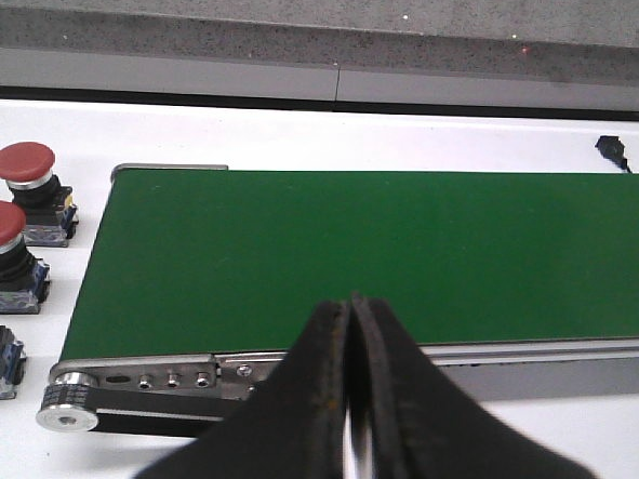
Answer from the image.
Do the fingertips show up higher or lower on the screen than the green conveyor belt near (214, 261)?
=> Lower.
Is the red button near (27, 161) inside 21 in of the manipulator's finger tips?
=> Yep.
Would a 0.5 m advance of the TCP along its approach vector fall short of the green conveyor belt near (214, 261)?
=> Nope.
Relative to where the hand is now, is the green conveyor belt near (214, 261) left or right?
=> Left.
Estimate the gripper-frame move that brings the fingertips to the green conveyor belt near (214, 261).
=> 3.1 in to the left, 2.8 in down, 7.9 in forward.
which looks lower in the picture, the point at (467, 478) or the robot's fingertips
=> The point at (467, 478).
